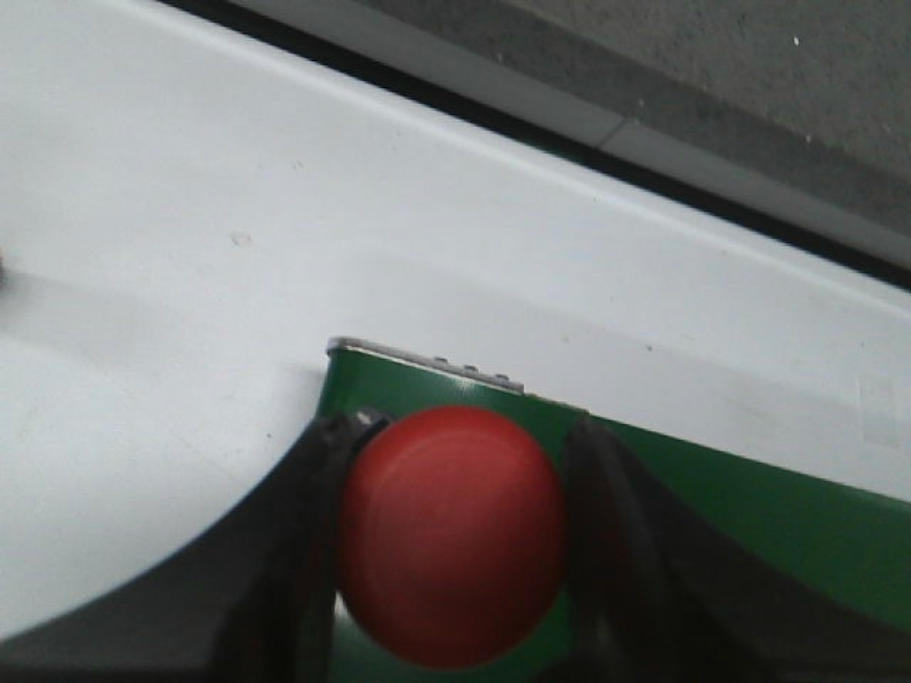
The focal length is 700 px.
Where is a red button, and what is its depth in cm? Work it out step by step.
Position in the image: (453, 522)
Opposite edges: (340, 537), (564, 537)
Span in the image = 564 - 340 = 224 px
Physical span ≈ 3.5 cm
Depth = focal length · physical span / span in the image = 700 · 3.5 / 224 = 10.9 cm
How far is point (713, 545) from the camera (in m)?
0.082
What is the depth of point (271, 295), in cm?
33.4
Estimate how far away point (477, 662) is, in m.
0.104
